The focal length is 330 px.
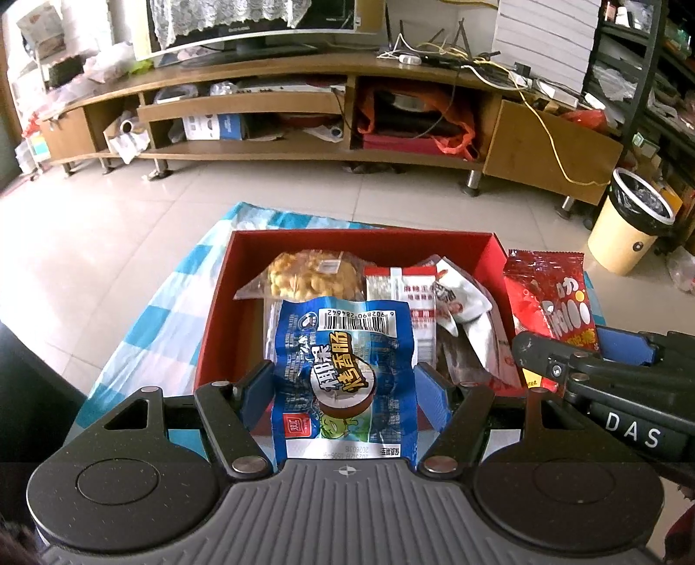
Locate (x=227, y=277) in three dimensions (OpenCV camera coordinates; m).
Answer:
(-0.111, -0.015, 0.287)

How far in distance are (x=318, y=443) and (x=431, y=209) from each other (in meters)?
0.902

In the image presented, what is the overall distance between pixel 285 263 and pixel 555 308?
0.695ft

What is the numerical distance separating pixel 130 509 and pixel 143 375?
0.300m

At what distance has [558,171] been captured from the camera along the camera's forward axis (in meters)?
0.771

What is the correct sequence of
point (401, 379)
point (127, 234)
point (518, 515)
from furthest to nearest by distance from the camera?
1. point (127, 234)
2. point (401, 379)
3. point (518, 515)

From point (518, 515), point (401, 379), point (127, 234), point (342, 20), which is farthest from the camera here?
point (127, 234)

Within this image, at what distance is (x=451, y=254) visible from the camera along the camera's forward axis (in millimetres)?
355

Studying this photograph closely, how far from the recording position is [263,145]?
93.1 centimetres

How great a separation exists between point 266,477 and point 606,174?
1.126 meters

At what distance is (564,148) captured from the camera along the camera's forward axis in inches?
27.73

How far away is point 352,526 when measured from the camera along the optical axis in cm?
4.4

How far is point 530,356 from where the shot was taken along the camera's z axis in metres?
0.136

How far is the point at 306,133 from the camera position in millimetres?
985

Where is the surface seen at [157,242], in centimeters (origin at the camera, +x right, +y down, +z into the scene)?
(-55.0, -14.9, 82.1)

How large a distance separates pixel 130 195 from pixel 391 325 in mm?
1244

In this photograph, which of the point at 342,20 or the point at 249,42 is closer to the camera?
the point at 342,20

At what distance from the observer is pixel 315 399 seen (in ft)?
0.464

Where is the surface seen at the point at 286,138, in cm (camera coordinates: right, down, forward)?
(-19.8, -50.7, 96.1)

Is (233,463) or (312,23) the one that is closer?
(233,463)

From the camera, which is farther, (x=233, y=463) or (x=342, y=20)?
(x=342, y=20)

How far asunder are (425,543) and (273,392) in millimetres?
112

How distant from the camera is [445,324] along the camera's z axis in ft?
0.879
